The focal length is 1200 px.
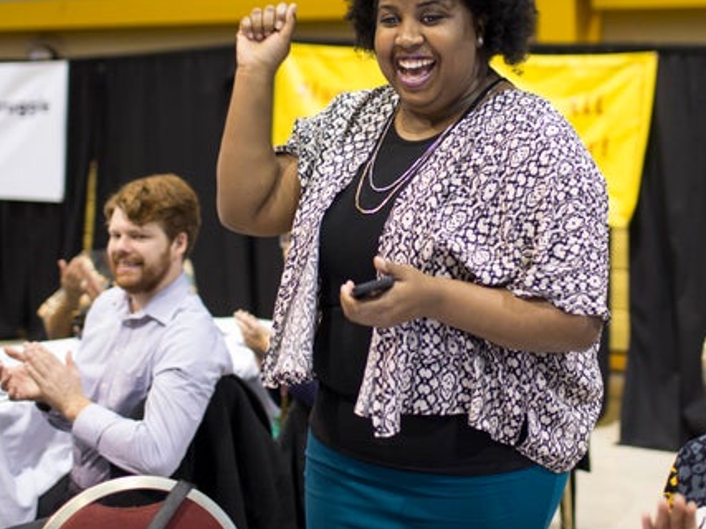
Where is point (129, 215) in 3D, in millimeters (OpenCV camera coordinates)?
(-552, -121, 2977)

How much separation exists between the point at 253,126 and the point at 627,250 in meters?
5.03

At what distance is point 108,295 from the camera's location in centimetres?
315

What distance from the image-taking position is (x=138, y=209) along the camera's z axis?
9.74ft

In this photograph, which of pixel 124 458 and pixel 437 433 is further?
pixel 124 458

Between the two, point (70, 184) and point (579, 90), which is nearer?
point (579, 90)

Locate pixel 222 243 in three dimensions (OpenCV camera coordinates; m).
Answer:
(-0.80, -0.13, 7.42)

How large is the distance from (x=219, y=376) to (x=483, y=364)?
48.2 inches

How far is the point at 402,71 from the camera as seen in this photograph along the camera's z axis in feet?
5.65

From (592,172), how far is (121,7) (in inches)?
299

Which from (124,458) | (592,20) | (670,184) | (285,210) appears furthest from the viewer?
(592,20)

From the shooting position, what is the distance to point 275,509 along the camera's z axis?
9.48 feet

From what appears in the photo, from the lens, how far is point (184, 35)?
8812mm

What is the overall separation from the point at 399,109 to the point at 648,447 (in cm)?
480

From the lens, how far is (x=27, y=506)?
11.0ft

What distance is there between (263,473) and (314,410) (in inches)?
40.2

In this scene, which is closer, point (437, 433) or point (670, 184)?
point (437, 433)

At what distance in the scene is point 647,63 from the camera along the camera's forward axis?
244 inches

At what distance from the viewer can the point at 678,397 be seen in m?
6.32

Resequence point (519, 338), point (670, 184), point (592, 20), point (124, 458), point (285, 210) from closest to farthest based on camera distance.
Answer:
point (519, 338), point (285, 210), point (124, 458), point (670, 184), point (592, 20)

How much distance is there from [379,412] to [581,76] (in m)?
4.93

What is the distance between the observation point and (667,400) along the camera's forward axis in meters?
6.34

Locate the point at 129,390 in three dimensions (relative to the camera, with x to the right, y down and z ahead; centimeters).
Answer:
(-52, 30, 284)
